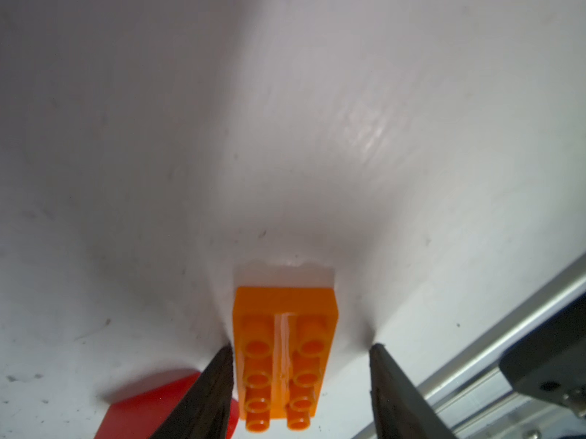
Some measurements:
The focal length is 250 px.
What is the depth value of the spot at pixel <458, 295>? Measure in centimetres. 8.6
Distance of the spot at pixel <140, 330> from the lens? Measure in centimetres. 8.7
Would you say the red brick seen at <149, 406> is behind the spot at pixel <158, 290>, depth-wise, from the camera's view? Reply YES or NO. YES.
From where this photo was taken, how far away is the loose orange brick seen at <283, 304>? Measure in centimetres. 7.6
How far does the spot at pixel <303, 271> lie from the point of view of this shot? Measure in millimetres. 77
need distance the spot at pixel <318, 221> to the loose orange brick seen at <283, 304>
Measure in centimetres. 2.7
